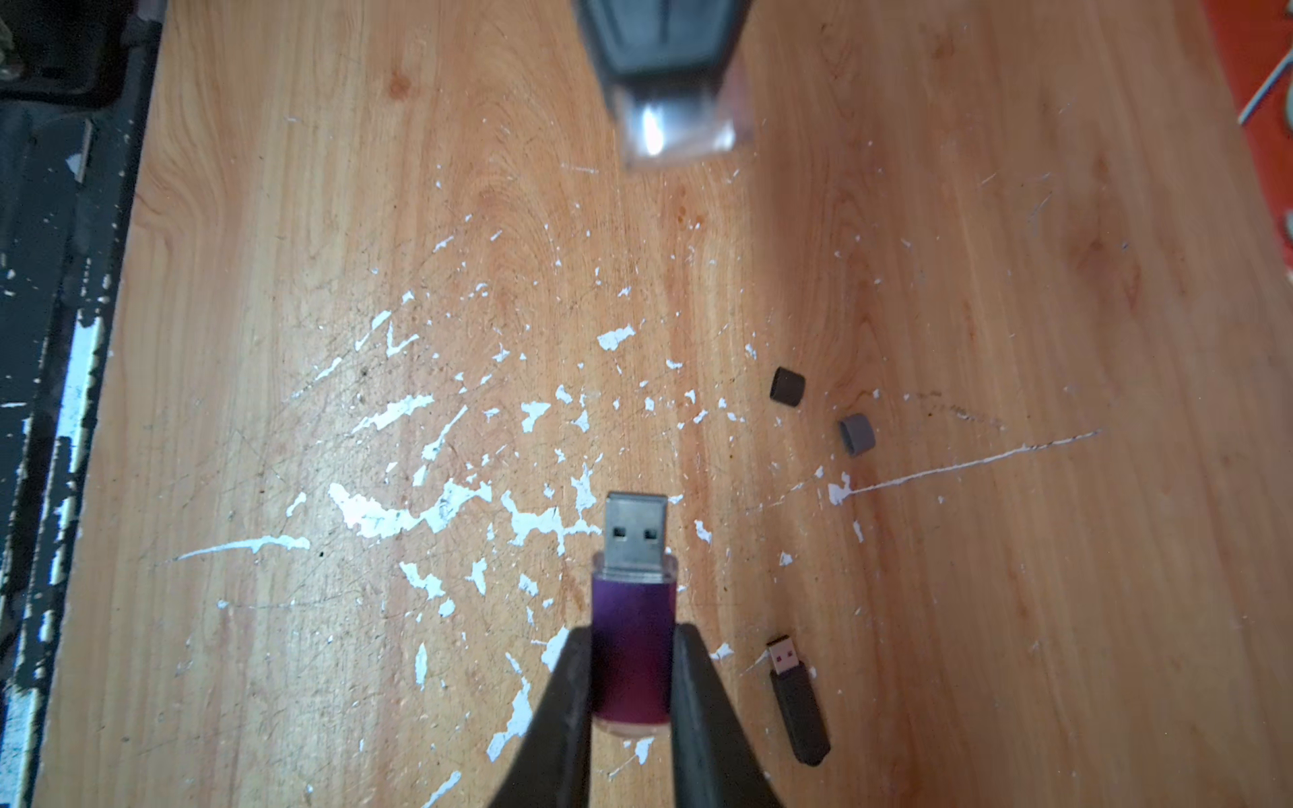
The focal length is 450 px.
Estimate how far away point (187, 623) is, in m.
0.190
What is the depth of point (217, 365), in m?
0.210
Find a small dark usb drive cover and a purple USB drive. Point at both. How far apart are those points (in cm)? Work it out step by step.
Small dark usb drive cover: pixel (792, 683), depth ≈ 21.6 cm
Purple USB drive: pixel (635, 570), depth ≈ 9.3 cm
Difference across the image ≈ 12.1 cm
Depth difference = 21.6 - 9.3 = 12.3 cm
Distance = √(difference across the image² + depth difference²) = √(12.1² + 12.3²) = 17.3 cm
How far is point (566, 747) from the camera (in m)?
0.067
